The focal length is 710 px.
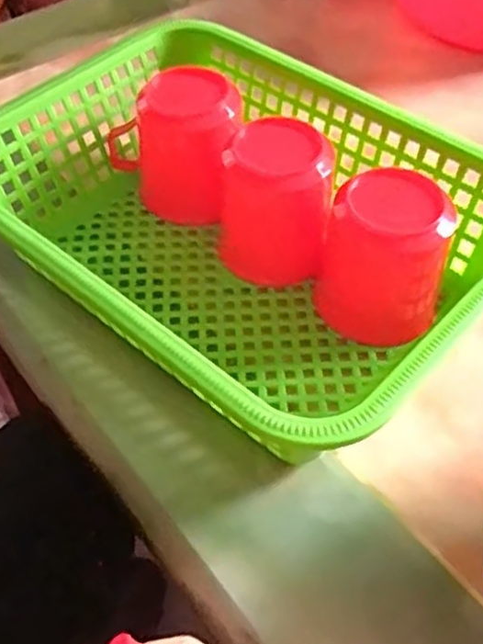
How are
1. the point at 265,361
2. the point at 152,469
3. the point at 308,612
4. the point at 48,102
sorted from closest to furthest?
the point at 308,612, the point at 152,469, the point at 265,361, the point at 48,102

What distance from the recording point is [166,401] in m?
0.394

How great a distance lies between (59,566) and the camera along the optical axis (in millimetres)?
475

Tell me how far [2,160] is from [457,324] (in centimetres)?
29.2

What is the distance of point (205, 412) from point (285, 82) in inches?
8.70

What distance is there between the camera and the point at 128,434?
1.245 feet

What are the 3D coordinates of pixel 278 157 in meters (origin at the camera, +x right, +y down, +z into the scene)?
(0.021, -0.092, 0.402)

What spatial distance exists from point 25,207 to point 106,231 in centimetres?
5.4

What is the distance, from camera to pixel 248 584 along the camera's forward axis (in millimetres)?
331

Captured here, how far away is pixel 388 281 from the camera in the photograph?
387 mm

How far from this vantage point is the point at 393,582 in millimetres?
323

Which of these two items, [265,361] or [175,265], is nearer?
[265,361]

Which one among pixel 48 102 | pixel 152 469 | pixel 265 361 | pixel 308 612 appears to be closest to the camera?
pixel 308 612

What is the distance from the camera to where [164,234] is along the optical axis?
0.474 meters

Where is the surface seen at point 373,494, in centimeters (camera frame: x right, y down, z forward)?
(6.6, 8.7, 35.3)

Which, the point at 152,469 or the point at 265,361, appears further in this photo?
the point at 265,361

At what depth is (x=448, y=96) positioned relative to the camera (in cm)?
57.6

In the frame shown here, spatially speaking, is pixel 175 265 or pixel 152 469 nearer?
pixel 152 469

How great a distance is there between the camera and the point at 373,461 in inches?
14.38

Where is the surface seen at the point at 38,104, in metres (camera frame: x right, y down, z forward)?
(-0.125, -0.134, 0.442)

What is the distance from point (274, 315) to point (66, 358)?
0.413ft

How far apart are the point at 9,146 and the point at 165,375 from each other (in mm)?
175

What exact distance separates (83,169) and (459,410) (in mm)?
290
